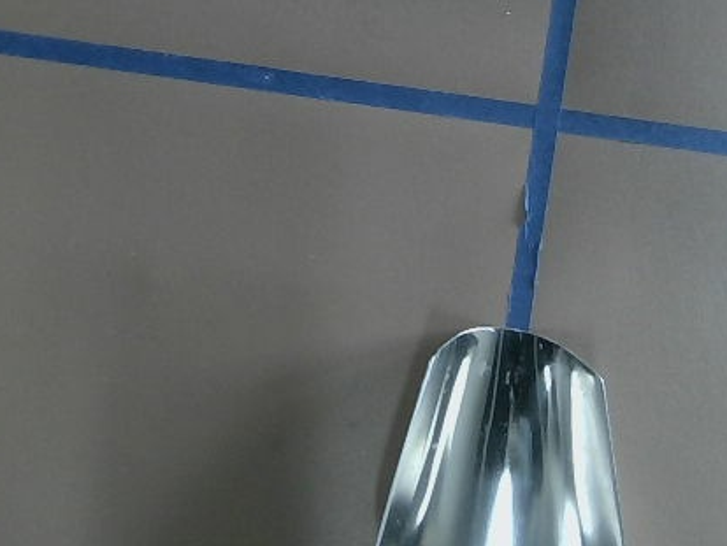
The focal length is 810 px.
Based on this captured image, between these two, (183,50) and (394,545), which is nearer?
(394,545)

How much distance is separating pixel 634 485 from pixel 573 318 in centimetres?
7.5

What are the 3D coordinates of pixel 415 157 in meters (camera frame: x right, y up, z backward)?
(0.022, 0.048, -0.336)

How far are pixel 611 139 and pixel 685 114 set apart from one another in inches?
1.28

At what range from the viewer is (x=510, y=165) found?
33.4cm

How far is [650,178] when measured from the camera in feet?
1.089

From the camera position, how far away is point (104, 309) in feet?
1.127

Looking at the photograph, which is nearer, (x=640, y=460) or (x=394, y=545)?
(x=394, y=545)

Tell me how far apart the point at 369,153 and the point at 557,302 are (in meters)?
0.100

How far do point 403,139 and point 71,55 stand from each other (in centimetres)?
14.2

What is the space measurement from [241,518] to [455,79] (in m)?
0.203

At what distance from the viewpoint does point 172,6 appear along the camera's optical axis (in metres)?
0.337

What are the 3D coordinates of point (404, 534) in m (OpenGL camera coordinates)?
(0.016, -0.099, -0.311)

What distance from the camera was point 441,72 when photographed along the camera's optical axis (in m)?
0.334

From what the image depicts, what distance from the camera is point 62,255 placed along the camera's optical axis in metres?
0.343

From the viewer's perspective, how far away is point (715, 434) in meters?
0.336

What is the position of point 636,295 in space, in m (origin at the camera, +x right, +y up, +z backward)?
(0.114, -0.010, -0.335)

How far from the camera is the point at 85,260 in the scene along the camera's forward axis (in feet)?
1.125

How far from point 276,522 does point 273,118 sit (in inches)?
6.61

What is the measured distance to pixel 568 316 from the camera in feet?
1.103
